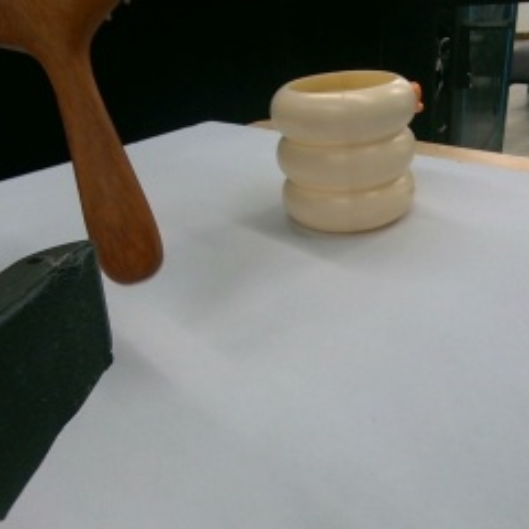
sensor-to-brush handle @ (102, 186) distance ... 20.1 centimetres
the cup @ (347, 148) breadth ... 9.5 centimetres
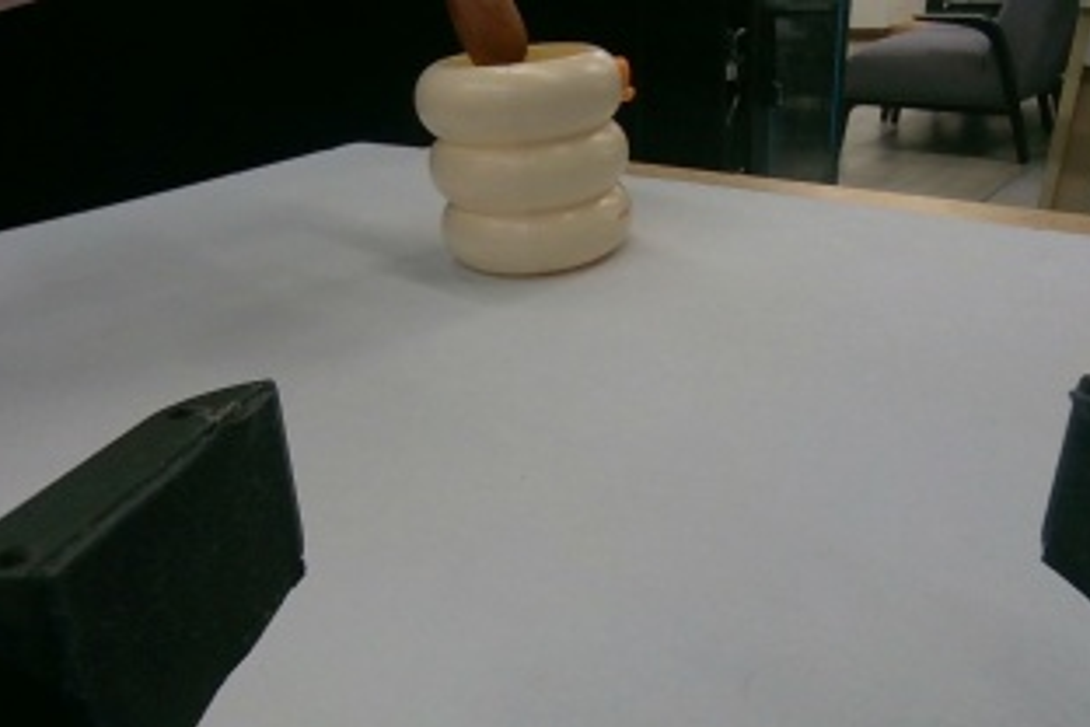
sensor-to-bare worktop @ (752, 435) distance ... 25.0 centimetres
the holder @ (532, 166) breadth ... 9.7 centimetres
